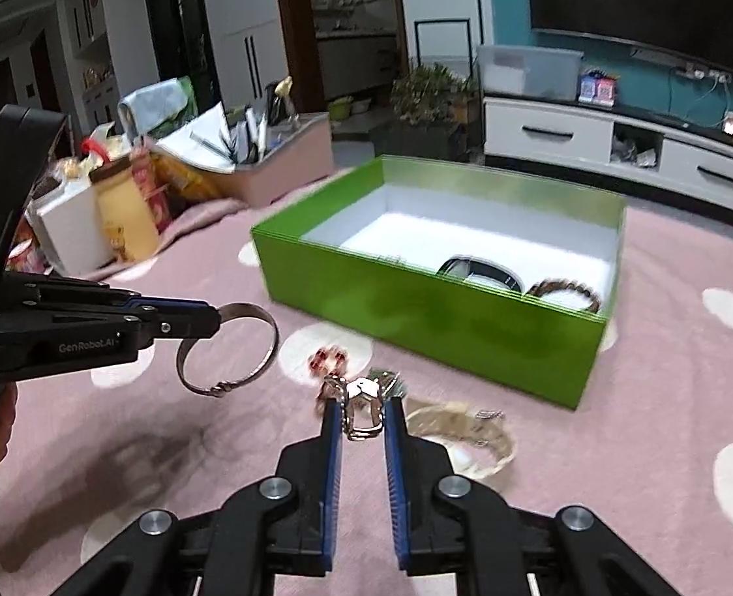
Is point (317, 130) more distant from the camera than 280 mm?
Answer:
yes
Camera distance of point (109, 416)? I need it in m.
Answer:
0.262 m.
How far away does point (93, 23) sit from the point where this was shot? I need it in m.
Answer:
Around 2.510 m.
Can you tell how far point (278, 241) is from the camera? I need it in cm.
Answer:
30.8 cm.
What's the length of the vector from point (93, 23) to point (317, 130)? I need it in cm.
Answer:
It's about 401.4 cm.
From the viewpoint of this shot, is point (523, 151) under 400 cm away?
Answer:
yes
